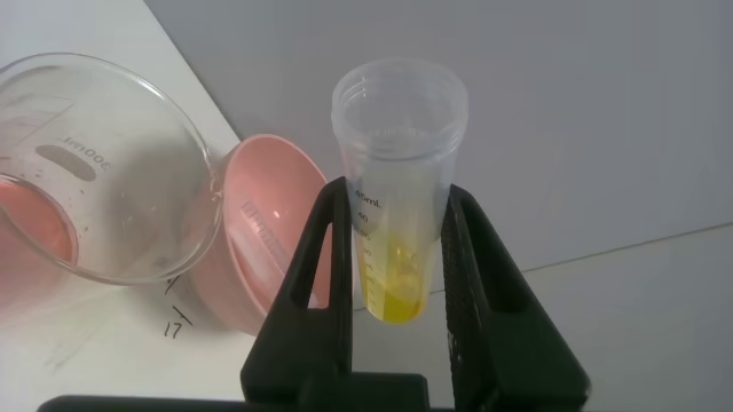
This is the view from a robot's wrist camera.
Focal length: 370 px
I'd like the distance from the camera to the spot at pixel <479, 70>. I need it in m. 0.292 m.
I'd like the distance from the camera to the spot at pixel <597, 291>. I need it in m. 0.404 m.
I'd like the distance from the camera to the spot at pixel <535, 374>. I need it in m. 0.066 m.
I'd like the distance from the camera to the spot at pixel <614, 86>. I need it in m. 0.286 m.
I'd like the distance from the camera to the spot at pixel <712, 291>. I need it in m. 0.382 m.
